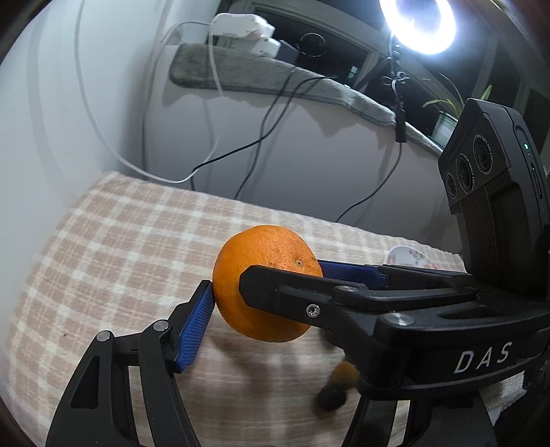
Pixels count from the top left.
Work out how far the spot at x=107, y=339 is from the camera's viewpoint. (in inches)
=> Around 2.2 in
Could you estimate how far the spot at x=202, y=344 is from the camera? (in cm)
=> Around 14.5 cm
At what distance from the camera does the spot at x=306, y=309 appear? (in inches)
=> Around 2.7 in
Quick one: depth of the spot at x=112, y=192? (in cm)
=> Around 21.7 cm
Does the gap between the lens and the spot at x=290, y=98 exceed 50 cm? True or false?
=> False
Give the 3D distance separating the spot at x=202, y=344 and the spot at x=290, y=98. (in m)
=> Around 0.379 m
